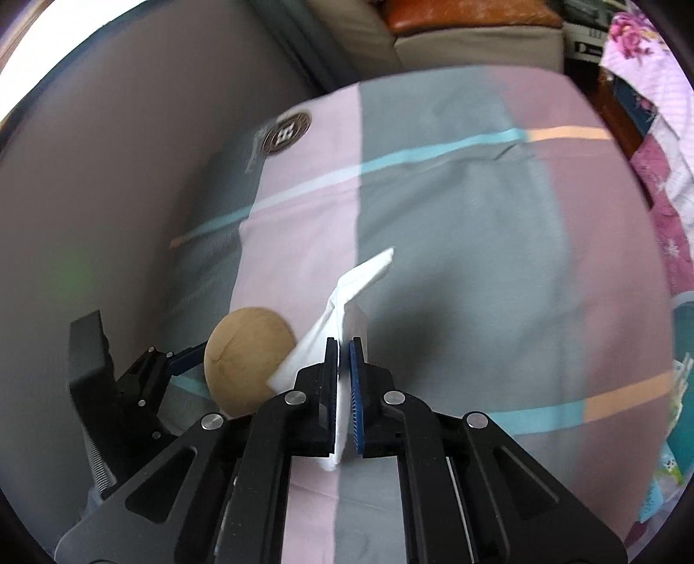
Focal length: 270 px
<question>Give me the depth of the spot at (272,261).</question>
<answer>Maybe 24.7 cm.</answer>
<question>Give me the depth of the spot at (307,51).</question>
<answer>Maybe 66.7 cm.</answer>
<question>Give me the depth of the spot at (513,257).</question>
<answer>Maybe 14.9 cm.</answer>
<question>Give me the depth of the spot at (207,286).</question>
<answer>Maybe 28.7 cm.</answer>
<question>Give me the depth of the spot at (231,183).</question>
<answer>Maybe 34.1 cm.</answer>
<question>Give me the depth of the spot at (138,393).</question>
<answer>Maybe 15.3 cm.</answer>
